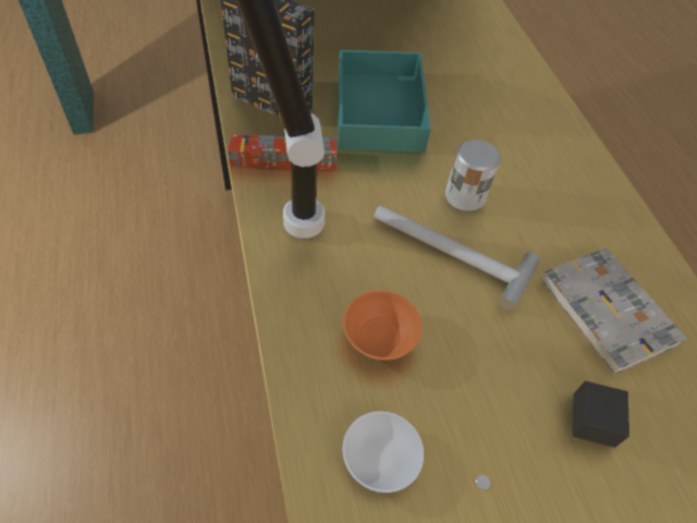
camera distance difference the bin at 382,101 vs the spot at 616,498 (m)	0.446
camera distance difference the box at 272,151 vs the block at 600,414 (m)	0.272
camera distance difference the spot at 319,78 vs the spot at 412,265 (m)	0.280
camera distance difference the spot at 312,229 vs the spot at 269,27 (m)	0.298
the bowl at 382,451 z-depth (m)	0.813
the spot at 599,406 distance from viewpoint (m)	0.827
